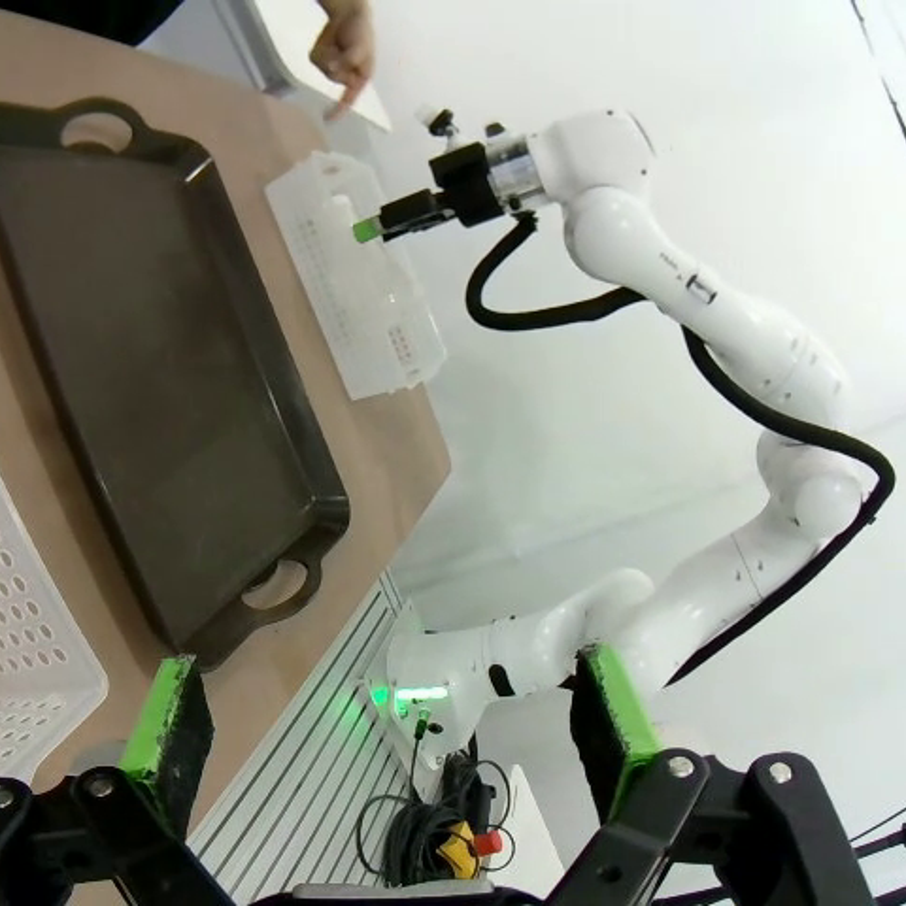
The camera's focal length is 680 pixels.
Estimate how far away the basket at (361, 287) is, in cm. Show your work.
Physical span ≈ 27.3 cm
Edges: (310, 159), (403, 388)
Span in the image = √((403 − 310)² + (388 − 159)²) = 247 px
Distance = focal length × physical span / span in the image = 680 × 27.3 / 247 = 75.2 cm
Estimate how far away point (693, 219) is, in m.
1.41
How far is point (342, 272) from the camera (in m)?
0.72
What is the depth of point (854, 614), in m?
1.47
